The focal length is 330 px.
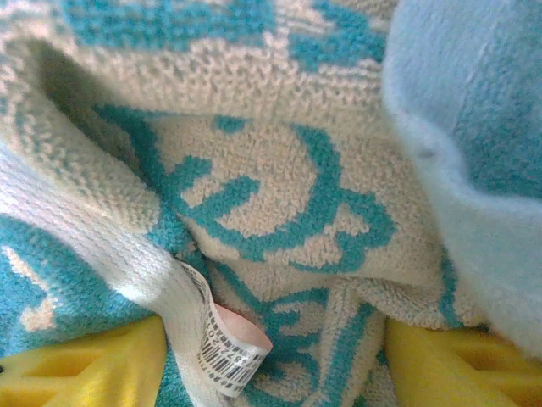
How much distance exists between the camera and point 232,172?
0.07m

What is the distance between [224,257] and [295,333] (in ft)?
0.10

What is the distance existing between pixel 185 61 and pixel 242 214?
3.1cm

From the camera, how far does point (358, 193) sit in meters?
0.07

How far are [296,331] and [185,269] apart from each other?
3.4cm

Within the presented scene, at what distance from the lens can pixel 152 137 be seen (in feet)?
0.23

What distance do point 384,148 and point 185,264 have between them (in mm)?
50

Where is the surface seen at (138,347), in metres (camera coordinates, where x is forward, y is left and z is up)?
(0.076, 0.031, -0.033)

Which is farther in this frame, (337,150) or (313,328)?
(313,328)

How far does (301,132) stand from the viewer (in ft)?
0.21

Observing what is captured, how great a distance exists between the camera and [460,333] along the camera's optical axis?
0.07 m

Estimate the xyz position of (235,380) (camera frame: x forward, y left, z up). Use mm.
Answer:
(84, 10, -45)

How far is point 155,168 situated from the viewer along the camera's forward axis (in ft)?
0.23

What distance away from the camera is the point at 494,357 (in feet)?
0.23

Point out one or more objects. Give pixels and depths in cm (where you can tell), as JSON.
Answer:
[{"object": "barcode tag", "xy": [229, 348], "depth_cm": 8.2}, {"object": "light blue towel", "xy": [474, 127]}]

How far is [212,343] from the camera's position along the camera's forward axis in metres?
0.08

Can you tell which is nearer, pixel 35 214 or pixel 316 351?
pixel 35 214

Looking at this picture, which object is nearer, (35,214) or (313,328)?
(35,214)
